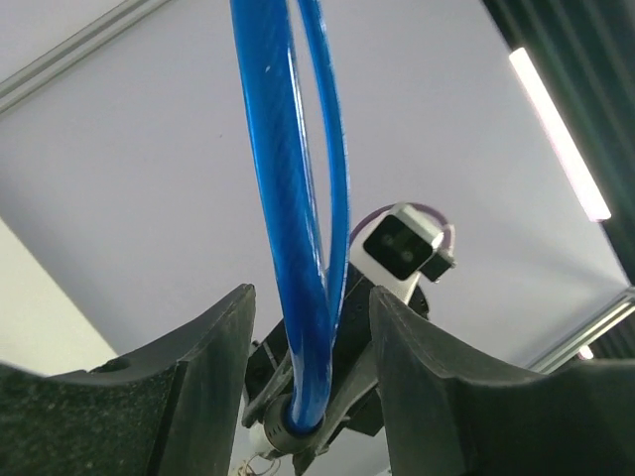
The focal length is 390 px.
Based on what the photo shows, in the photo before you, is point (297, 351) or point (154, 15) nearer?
point (297, 351)

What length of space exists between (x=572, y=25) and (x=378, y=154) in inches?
73.51

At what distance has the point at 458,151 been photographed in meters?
0.77

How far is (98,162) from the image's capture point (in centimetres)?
69.3

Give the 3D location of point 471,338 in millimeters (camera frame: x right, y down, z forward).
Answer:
(325, 205, 824)

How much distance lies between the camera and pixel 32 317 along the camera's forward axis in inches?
21.53

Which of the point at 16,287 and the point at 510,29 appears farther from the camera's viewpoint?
the point at 510,29

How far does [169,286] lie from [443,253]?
60.2 cm

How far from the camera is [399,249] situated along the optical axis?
0.870ft

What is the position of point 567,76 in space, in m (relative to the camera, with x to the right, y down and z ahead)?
(1.366, -0.923, 2.110)

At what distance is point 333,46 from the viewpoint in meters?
0.71

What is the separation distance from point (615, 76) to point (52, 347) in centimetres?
246.2

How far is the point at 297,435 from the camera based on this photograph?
164 millimetres

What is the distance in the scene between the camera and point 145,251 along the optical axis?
0.72 metres

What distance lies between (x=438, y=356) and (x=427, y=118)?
2.439 ft

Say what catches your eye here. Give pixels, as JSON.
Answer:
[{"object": "cable", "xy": [298, 198]}]

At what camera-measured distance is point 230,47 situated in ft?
2.31

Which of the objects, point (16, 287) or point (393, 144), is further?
point (393, 144)
